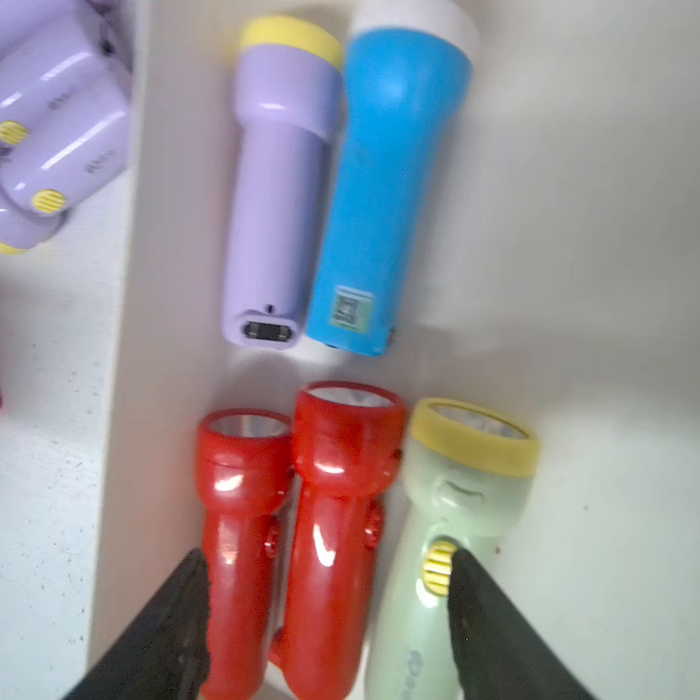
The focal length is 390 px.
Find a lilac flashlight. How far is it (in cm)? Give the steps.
Position in the image: (291, 59)
Edge pixels: (236, 178), (321, 185)
Size in pixels = √((321 − 236)² + (185 − 178)²) = 85 px
True size ≈ 3.5 cm
Distance from the camera = focal length × true size / size in pixels = 390 × 3.5 / 85 = 16.1 cm
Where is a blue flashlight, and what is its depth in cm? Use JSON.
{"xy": [408, 69], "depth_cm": 13.2}
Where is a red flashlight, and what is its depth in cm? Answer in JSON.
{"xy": [244, 460], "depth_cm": 15.8}
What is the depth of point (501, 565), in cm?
16.7
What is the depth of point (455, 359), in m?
0.169
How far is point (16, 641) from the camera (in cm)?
27.4
